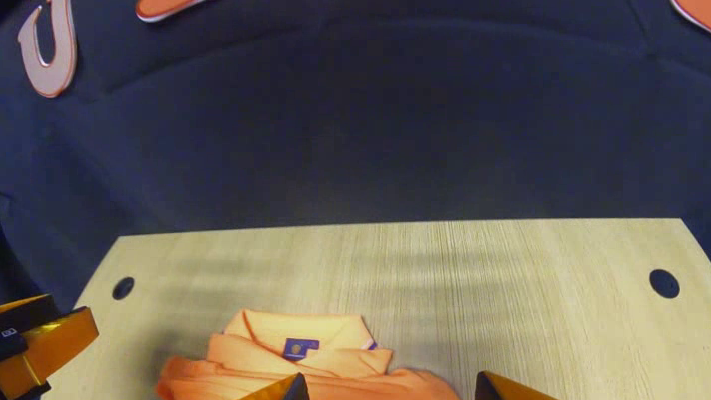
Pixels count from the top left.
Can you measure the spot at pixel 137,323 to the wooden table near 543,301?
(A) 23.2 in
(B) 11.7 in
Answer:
(A)
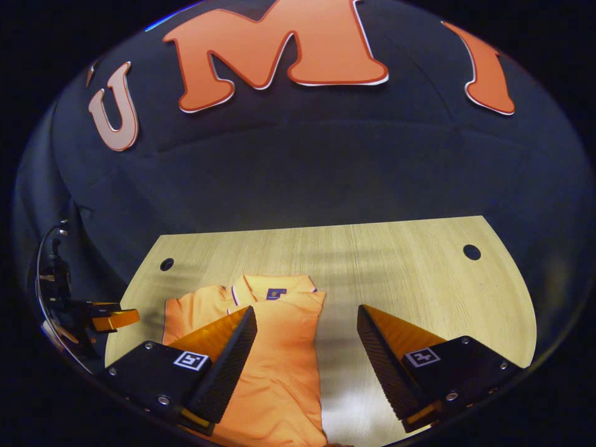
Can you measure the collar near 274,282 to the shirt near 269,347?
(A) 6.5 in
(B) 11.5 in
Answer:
(A)
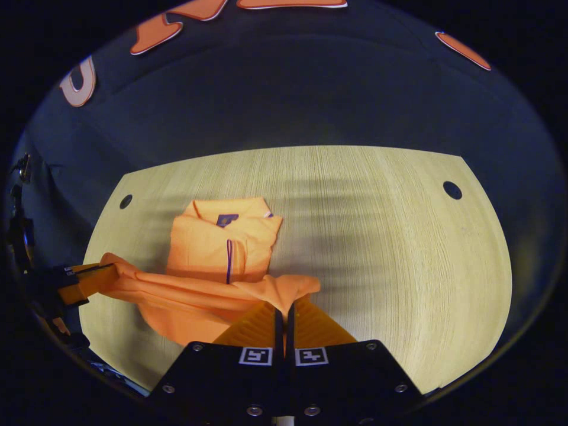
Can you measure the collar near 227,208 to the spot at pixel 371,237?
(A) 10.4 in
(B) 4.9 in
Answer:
(A)
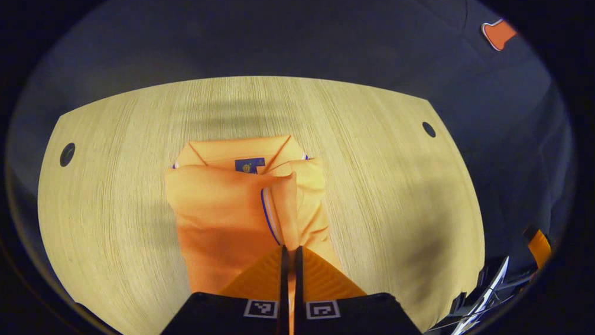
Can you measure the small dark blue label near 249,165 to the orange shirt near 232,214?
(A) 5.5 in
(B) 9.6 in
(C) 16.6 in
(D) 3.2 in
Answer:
(D)
